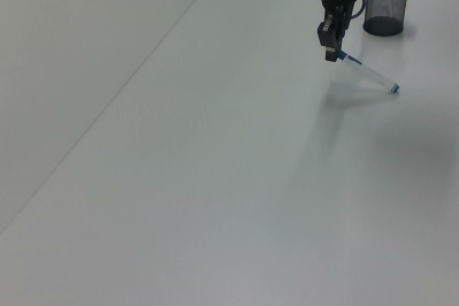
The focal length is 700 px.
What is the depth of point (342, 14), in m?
1.210
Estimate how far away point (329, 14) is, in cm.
120.0
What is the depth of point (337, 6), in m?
1.185
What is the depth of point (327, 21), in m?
1.198
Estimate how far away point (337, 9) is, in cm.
119.3
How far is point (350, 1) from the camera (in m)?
1.181
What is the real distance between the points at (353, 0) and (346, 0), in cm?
1.4
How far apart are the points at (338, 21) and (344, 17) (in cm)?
1.1
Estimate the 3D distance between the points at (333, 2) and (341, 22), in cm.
4.9
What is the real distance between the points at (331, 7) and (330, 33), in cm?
4.5
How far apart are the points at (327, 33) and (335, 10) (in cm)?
4.1
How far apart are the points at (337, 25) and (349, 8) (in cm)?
3.9
